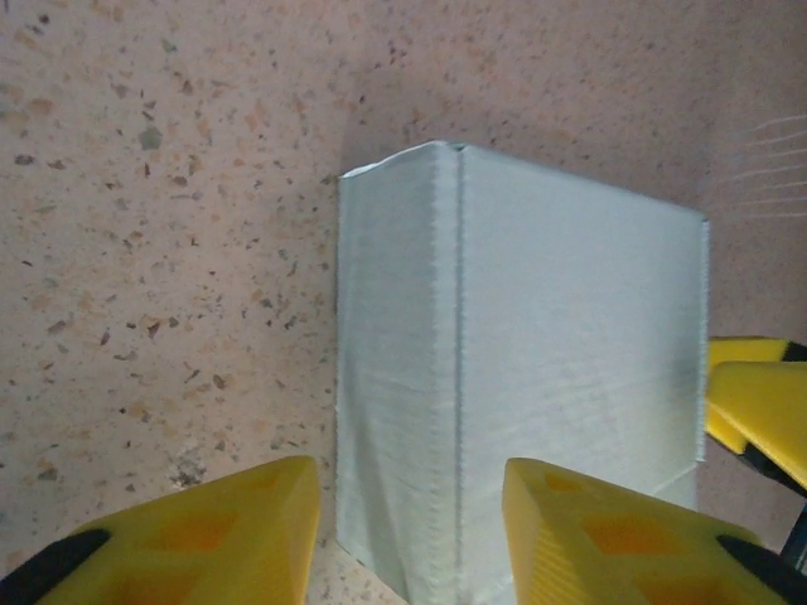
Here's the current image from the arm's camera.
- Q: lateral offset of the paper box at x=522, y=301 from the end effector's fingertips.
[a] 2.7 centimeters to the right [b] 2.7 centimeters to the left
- a
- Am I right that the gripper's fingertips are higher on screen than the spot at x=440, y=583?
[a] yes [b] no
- a
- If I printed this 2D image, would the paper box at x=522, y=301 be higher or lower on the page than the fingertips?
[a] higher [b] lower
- a
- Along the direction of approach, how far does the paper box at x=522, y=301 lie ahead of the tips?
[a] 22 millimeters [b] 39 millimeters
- b
